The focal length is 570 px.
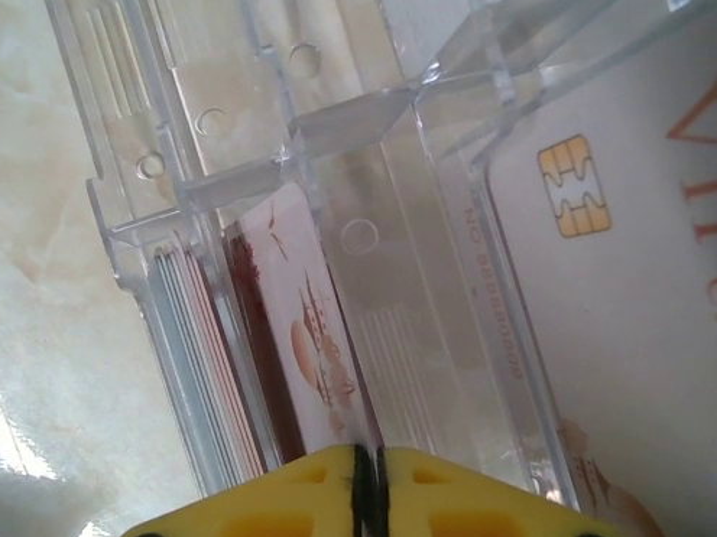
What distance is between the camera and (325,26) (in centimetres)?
15.9

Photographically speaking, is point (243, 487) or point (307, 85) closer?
point (243, 487)

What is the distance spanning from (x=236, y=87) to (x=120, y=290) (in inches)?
2.57

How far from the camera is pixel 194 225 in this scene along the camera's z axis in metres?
0.157

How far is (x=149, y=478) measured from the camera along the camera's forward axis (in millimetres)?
160

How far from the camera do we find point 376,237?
160 mm

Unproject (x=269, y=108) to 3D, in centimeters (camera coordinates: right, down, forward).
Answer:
(-2.5, -4.5, 15.9)

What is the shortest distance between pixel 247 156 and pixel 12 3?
7.9 centimetres

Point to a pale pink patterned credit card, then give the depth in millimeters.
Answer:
[317,339], 110 millimeters

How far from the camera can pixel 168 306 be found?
0.114 m

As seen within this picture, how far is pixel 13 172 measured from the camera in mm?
159

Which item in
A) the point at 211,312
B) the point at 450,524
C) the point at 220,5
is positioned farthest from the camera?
the point at 220,5

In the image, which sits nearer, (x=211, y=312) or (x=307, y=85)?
(x=211, y=312)

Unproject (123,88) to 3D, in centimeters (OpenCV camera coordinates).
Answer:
(-6.6, -5.0, 15.8)

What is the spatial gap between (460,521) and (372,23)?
134 mm

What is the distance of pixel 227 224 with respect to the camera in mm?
156

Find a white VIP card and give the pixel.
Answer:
[688, 269]

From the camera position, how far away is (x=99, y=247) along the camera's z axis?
0.159m

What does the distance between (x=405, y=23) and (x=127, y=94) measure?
0.080 meters
